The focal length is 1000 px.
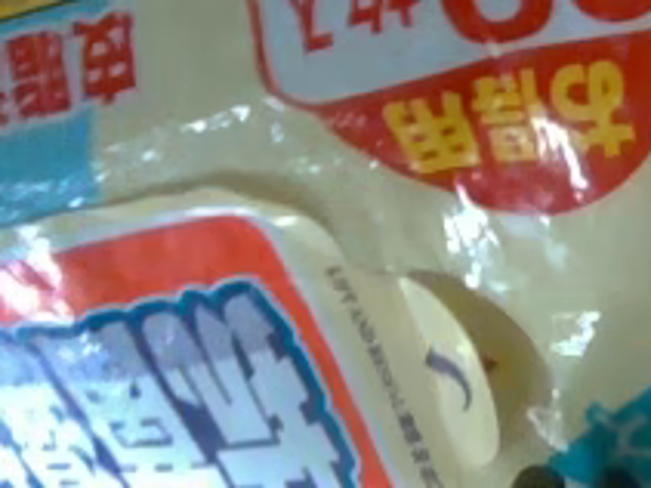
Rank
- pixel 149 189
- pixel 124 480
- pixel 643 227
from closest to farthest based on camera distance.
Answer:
pixel 643 227 → pixel 149 189 → pixel 124 480

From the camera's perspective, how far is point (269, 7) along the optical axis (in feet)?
0.285

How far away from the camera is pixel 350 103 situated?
8.5cm

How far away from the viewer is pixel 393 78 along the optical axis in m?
0.082

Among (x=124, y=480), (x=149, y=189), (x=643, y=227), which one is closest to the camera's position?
(x=643, y=227)

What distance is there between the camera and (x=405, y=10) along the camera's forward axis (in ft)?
0.261

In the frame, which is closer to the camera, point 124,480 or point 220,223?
point 220,223

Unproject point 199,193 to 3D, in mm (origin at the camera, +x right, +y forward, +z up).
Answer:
(-11, 97, 5)

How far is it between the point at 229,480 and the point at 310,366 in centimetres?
2.0

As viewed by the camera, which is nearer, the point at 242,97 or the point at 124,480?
the point at 242,97

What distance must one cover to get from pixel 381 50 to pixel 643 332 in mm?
32

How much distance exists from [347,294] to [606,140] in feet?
0.096

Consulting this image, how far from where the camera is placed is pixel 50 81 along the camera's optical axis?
102 millimetres

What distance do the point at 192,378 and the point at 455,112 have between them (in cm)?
4.2

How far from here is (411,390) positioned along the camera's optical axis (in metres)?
0.095

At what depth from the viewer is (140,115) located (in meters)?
0.097

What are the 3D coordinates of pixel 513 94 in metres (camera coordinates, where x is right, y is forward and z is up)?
(0.015, 0.077, 0.012)

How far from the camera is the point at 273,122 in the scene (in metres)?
0.090

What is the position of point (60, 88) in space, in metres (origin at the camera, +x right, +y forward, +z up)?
(-0.024, 0.102, 0.015)

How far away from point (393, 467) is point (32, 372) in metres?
0.041

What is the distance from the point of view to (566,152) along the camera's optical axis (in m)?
0.077

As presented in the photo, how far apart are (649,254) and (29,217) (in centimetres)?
6.2
